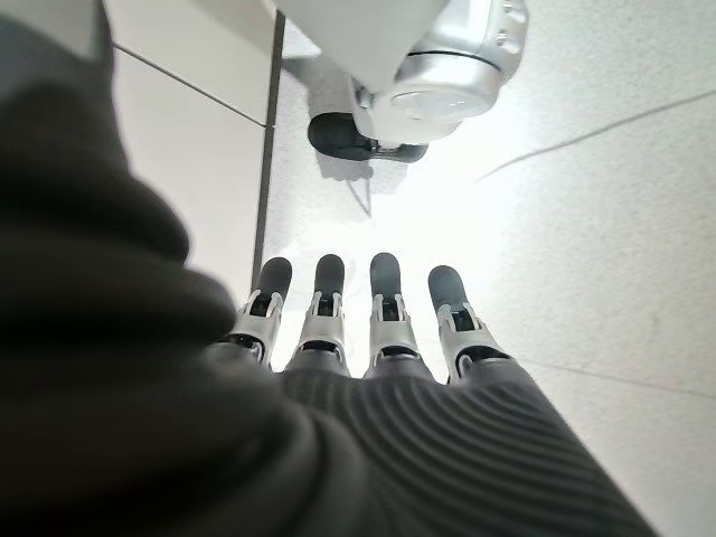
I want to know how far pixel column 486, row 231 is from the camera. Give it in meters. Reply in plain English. The range from the camera to pixel column 486, row 231 is 0.461 meters.
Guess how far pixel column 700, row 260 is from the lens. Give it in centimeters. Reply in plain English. Relative to the camera, pixel column 700, row 260 sits at a depth of 41.6 centimeters.
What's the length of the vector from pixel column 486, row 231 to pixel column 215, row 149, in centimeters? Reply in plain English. Going straight from pixel column 486, row 231 to pixel column 215, row 149 covers 36.0 centimeters.
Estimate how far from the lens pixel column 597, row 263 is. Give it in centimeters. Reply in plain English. From the lens, pixel column 597, row 263 is about 44.1 centimeters away.
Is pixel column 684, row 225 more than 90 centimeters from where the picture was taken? No
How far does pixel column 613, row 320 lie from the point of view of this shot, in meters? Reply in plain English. Pixel column 613, row 320 appears at a camera distance of 0.450 meters.
